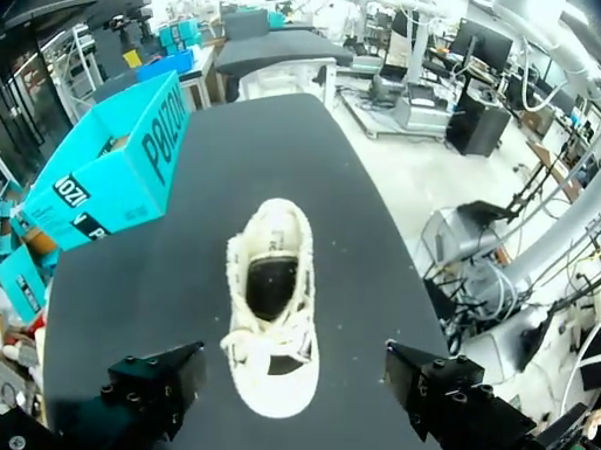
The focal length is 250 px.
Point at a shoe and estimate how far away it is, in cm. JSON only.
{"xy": [270, 347], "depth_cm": 21.1}
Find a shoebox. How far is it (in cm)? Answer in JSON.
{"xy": [104, 184], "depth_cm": 27.6}
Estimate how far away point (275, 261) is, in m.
0.253
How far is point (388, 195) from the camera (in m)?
1.385
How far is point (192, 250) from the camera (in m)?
0.347
